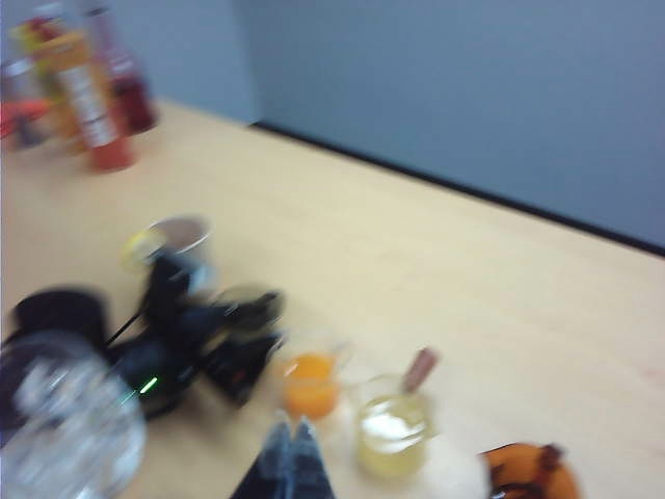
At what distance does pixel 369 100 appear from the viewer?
2053mm

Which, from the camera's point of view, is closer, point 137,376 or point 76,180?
point 137,376

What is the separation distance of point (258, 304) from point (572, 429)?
12.18 inches

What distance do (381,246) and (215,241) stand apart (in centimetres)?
23.3

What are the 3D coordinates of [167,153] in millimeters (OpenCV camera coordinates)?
(-326, -180, 905)

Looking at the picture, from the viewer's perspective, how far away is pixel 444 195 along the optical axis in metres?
0.723

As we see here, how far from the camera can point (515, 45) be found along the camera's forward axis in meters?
1.551

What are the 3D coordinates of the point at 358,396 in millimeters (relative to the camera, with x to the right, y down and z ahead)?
(19, 140, 447)

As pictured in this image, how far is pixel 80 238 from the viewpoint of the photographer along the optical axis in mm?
688

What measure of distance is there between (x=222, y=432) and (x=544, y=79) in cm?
154.7

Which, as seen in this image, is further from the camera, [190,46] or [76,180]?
[190,46]

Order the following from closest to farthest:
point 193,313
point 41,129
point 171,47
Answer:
point 193,313 < point 41,129 < point 171,47

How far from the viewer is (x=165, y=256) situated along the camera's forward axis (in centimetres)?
41.3

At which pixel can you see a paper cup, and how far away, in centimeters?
(178,238), 54.9 centimeters

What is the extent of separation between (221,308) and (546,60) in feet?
4.807

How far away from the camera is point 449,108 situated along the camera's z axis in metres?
1.832

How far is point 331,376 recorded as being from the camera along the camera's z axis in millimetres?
420

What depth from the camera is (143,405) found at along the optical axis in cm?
39.8
